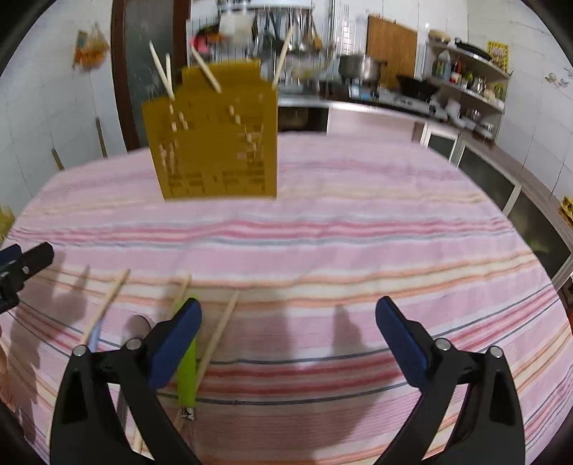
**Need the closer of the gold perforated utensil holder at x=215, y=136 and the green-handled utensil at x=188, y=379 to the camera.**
It's the green-handled utensil.

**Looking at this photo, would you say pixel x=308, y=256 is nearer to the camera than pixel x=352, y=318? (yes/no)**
no

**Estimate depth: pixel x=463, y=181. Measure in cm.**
31.4 centimeters, roughly.

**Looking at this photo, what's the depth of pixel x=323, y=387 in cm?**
Roughly 11.3 centimeters.

